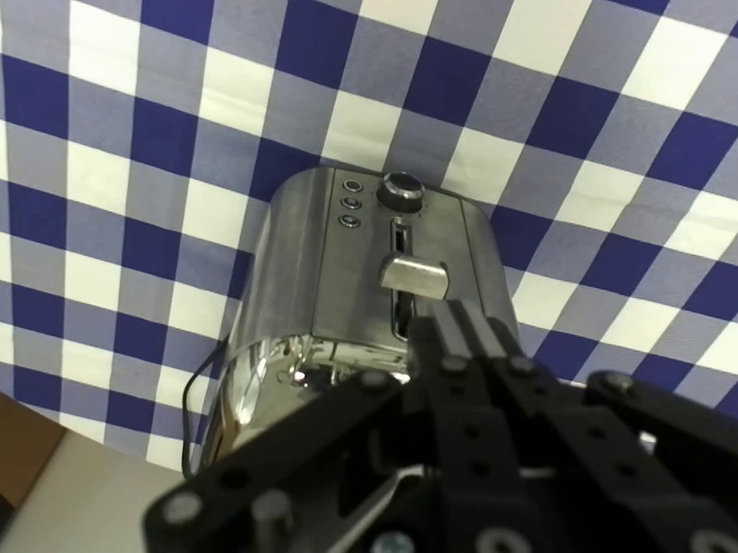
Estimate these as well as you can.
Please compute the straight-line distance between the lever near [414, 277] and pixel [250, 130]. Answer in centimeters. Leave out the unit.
17.1
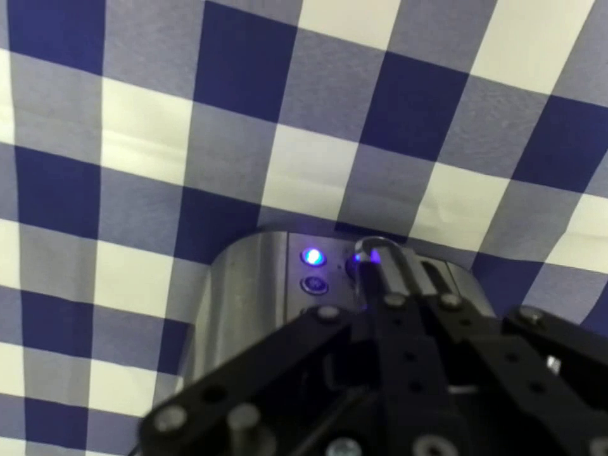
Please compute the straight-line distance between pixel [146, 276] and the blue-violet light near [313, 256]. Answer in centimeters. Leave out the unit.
10.7
